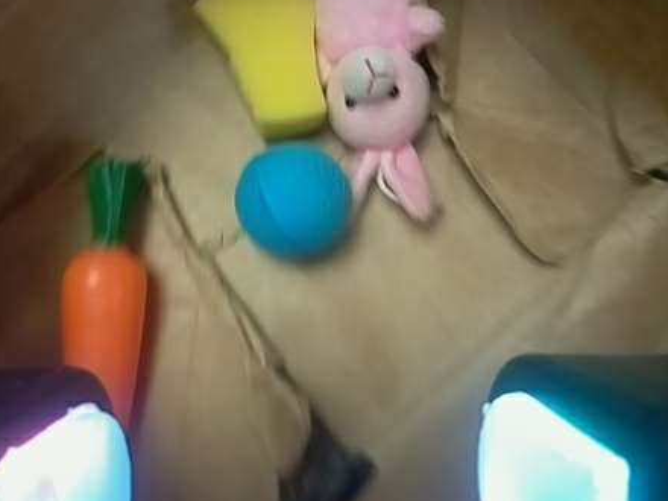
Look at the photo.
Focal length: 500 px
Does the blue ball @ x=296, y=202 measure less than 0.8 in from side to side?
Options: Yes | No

No

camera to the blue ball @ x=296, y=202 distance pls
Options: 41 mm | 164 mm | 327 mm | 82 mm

164 mm

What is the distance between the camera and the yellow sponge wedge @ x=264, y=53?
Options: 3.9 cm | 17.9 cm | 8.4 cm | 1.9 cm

17.9 cm

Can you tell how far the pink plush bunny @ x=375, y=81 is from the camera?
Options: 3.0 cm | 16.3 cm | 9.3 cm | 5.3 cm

16.3 cm

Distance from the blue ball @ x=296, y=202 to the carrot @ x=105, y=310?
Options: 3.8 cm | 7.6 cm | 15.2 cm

7.6 cm

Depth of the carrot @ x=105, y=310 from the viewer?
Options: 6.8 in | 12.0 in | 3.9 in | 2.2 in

6.8 in

